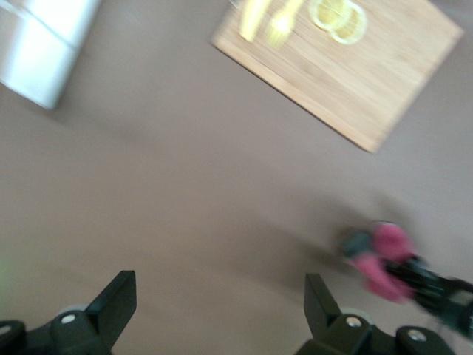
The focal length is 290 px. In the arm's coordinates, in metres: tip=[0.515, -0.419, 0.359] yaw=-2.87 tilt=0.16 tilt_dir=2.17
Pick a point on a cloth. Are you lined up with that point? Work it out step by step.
Cloth: pixel (393, 240)
Going straight down, the gripper lands at: (222, 167)
Offset right in the picture ≈ 0.289 m
Offset up in the picture ≈ -0.122 m
Picture right, in the arm's axes = (cos(yaw), sin(yaw)) = (cos(-2.87), sin(-2.87)) = (-0.963, -0.268)
Picture up, in the arm's axes = (-sin(yaw), cos(yaw)) = (0.268, -0.963)
Move = offset right × picture right + offset up × picture up = 0.289 × (-0.963, -0.268) + (-0.122) × (0.268, -0.963) = (-0.311, 0.040) m
New position = tip + move = (0.515, -0.419) + (-0.311, 0.040) = (0.204, -0.379) m
Length of the move = √((-0.311)² + 0.040²) = 0.314 m
Lined up (within 0.02 m)? 0.314 ≥ 0.02, so no
